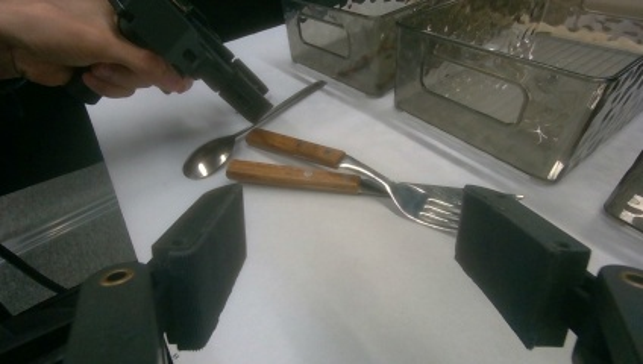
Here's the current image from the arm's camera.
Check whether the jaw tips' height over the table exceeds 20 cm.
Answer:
no
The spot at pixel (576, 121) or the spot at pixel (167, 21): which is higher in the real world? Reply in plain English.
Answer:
The spot at pixel (167, 21) is higher.
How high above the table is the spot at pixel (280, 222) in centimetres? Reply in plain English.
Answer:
It's 0.0 cm up.
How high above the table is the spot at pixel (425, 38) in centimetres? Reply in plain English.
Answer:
It's 7.2 cm up.
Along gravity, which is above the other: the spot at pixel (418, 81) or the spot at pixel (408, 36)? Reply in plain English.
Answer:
The spot at pixel (408, 36) is higher.
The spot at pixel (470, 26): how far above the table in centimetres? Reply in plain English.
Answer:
Its height is 4.5 cm.
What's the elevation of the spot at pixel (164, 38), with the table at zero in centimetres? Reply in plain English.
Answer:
Its height is 9.8 cm.
